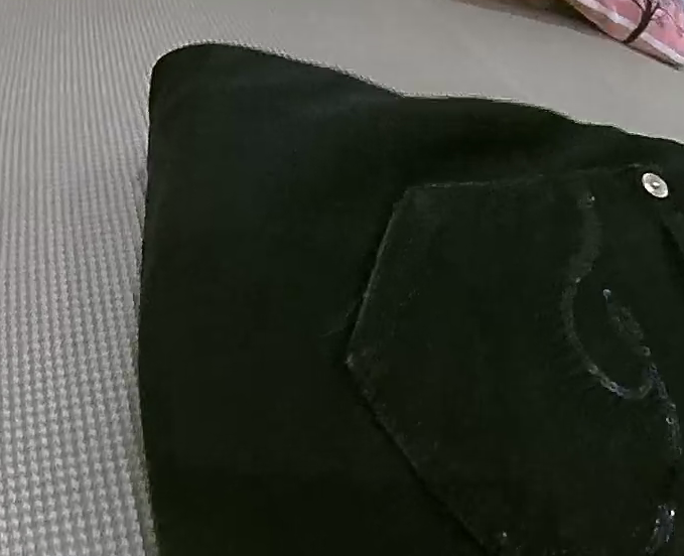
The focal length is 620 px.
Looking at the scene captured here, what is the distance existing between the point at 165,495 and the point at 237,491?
16 millimetres

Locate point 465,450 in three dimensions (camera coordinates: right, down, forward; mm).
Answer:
(30, 39, 141)

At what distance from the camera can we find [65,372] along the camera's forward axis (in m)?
0.16

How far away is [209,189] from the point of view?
0.17 m

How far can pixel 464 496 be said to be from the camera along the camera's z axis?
13.4 centimetres

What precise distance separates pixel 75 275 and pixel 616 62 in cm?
48.1

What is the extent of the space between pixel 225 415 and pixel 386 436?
0.04 meters

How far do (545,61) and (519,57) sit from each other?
0.091 feet

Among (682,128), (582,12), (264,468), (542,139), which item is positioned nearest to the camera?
(264,468)

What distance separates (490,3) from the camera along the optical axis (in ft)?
1.57

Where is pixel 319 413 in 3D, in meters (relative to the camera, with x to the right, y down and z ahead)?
(-0.005, 0.031, 0.139)

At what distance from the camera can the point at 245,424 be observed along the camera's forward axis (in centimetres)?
13.5

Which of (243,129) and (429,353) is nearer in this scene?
(429,353)

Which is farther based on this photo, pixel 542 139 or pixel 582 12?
pixel 582 12

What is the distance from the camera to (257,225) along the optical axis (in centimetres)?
16.2

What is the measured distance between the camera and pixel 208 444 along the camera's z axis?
0.13 meters

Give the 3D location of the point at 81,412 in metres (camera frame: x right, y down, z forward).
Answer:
(-0.070, 0.034, 0.154)

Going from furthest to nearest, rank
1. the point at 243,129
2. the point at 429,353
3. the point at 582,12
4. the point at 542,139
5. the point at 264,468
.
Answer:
the point at 582,12, the point at 542,139, the point at 243,129, the point at 429,353, the point at 264,468

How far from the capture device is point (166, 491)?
0.411 feet

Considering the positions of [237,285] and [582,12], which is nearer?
[237,285]

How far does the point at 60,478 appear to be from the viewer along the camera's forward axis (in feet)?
0.46

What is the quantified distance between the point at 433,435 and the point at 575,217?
0.09 metres

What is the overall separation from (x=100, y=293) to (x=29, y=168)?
0.242 feet
